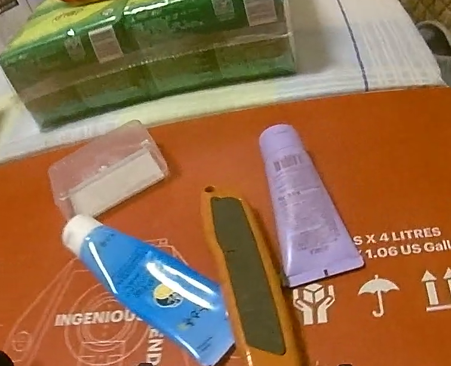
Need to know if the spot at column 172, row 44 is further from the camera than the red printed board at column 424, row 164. yes
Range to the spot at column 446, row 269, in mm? 229
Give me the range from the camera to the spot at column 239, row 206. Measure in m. 0.272
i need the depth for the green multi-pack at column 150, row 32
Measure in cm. 36.0
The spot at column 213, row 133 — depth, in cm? 36.3
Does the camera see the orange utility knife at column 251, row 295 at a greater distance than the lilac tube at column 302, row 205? no
